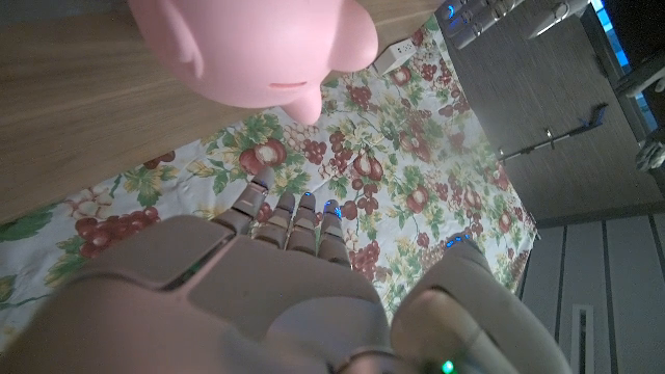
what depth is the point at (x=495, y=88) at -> Its depth is about 1.645 metres.
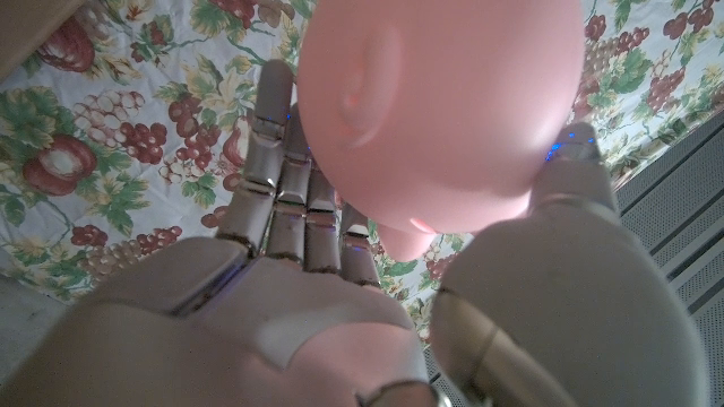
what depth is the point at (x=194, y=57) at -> Its depth is about 0.349 metres.
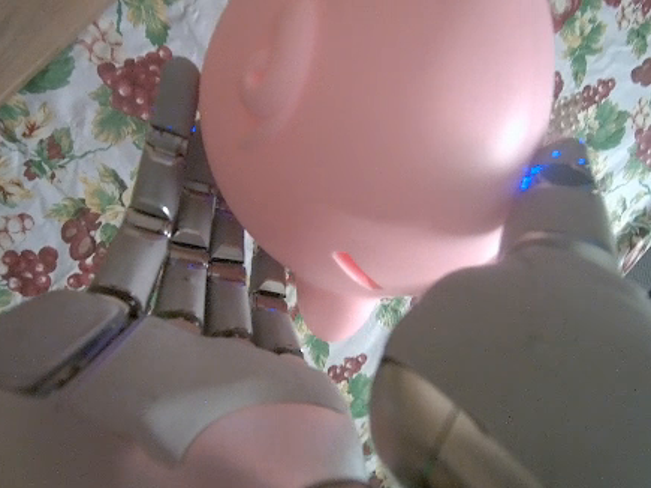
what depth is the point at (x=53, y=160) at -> Its depth is about 0.353 metres.
